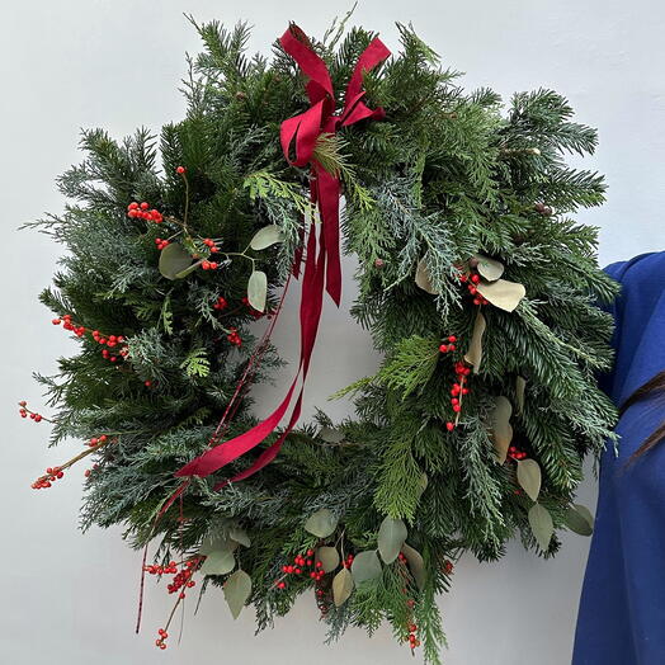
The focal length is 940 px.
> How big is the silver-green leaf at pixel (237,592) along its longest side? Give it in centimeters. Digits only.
4.6
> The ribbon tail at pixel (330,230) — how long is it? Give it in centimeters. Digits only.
12.3
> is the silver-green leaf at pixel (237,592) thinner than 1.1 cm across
No
